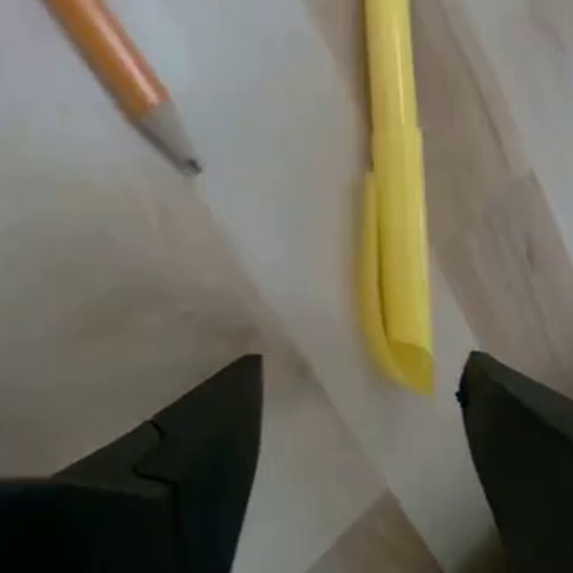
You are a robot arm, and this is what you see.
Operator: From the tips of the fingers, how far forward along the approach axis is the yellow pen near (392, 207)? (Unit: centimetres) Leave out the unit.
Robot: 2.3
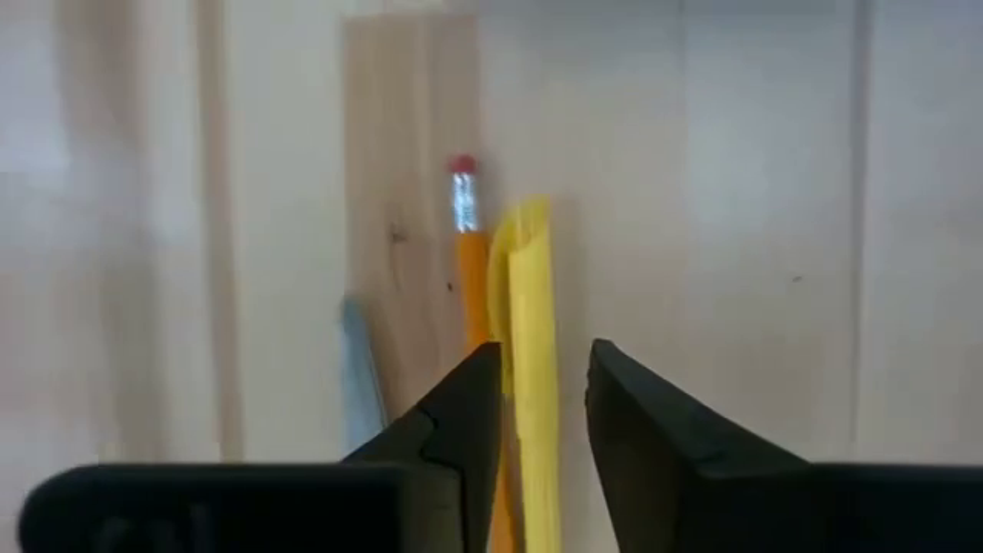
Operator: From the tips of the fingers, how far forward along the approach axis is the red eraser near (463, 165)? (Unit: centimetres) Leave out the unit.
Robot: 3.6
